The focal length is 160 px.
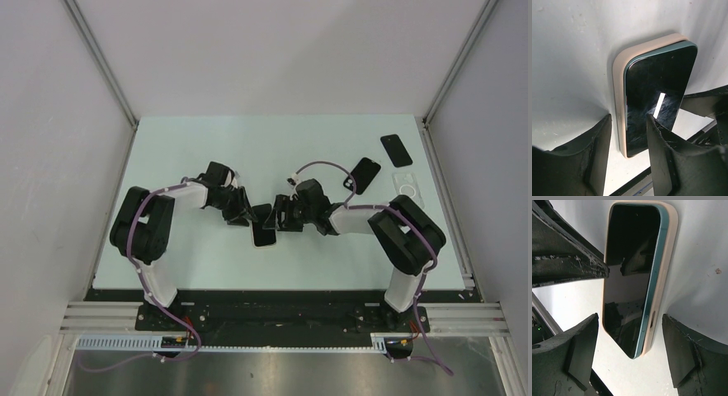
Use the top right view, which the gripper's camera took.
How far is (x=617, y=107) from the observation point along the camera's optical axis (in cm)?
14.5

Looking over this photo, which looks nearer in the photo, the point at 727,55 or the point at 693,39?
the point at 693,39

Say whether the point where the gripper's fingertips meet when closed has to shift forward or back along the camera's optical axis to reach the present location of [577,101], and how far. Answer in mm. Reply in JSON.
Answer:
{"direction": "back", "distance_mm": 32}

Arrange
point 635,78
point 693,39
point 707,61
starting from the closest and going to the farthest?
point 635,78
point 693,39
point 707,61

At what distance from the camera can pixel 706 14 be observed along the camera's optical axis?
15.5 centimetres

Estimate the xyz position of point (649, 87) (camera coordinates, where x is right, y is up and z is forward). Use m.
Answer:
(0.017, 0.009, 0.136)

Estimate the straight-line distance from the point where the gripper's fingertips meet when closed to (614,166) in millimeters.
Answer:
110

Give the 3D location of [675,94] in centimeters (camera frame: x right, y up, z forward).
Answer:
(4.6, 0.4, 16.4)

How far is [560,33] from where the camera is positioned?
0.085 meters

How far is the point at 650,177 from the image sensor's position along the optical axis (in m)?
0.381

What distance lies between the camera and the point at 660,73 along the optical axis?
13.2cm

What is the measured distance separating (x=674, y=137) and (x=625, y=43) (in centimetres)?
7.2

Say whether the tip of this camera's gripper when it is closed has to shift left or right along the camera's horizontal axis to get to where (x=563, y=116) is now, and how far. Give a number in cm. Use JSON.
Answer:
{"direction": "left", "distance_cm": 4.7}

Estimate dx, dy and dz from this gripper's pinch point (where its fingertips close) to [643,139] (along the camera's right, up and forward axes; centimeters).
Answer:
(1.8, -3.0, 4.1)

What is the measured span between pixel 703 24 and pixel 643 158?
22.4 cm

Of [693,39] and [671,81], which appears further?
[693,39]

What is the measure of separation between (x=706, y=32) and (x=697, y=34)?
0.017 m

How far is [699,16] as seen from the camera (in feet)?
0.492

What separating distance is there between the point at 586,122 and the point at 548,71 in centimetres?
5.8

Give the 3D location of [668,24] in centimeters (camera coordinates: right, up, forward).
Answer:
(3.2, 6.1, 13.1)

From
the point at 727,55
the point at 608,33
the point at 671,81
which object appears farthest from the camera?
the point at 727,55

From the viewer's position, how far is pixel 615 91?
132 millimetres

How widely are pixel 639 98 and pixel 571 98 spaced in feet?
0.187

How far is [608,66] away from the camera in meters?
0.117

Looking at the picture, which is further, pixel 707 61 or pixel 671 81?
pixel 707 61

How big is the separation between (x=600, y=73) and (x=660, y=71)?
0.161 ft

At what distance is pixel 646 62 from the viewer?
0.387 feet
